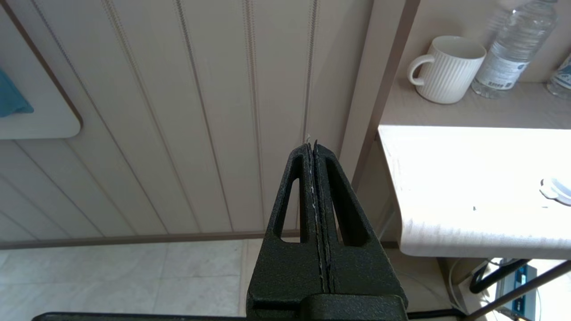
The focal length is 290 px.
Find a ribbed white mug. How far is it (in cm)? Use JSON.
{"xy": [453, 59], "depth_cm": 49.9}
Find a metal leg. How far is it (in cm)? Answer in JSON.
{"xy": [556, 270], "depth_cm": 69.1}
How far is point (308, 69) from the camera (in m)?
0.65
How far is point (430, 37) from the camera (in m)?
0.56
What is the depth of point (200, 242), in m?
1.20
